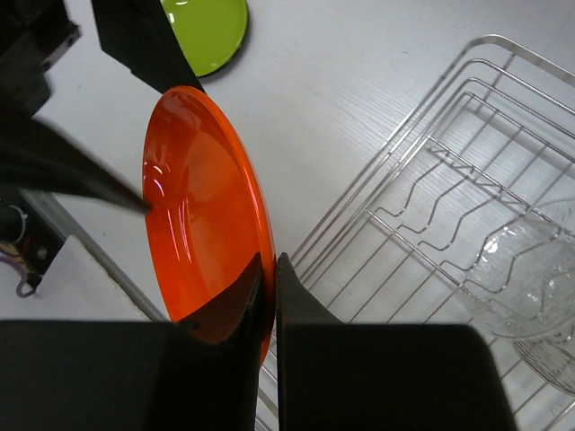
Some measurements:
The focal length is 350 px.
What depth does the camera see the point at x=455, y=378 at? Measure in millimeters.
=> 30 mm.
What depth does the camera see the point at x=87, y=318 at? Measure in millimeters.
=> 554 mm.
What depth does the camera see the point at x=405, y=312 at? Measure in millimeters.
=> 415 mm.
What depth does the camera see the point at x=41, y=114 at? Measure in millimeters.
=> 621 mm.
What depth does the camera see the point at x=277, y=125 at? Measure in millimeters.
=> 479 mm.
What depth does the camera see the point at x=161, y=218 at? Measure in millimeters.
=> 236 mm.
